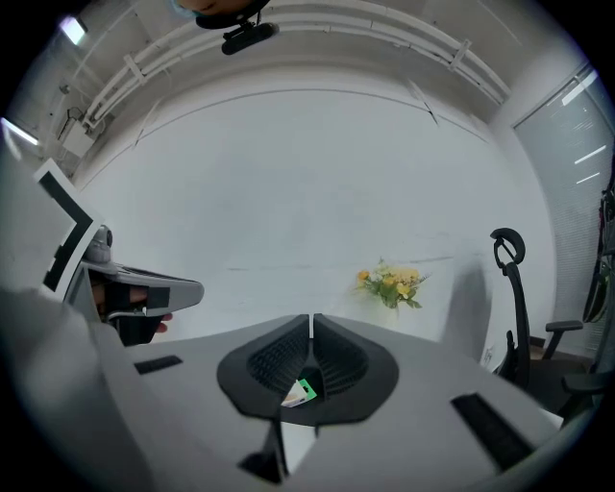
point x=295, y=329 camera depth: 0.086 m
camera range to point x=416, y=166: 0.604 m
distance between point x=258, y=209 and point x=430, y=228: 0.770 m
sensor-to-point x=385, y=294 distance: 0.391 m
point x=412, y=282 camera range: 0.370 m
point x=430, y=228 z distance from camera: 0.556 m
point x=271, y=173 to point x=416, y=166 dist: 0.729 m
